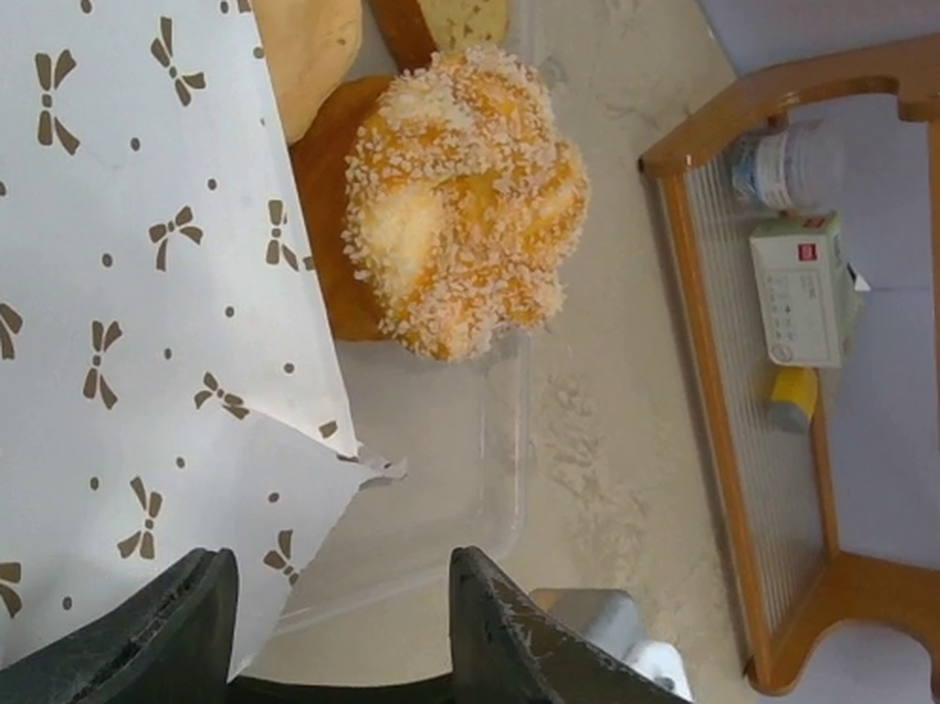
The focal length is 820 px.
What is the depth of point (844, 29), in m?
0.552
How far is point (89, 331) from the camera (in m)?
0.155
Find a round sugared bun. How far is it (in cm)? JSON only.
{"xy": [455, 212], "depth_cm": 31.7}
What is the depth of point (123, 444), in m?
0.165
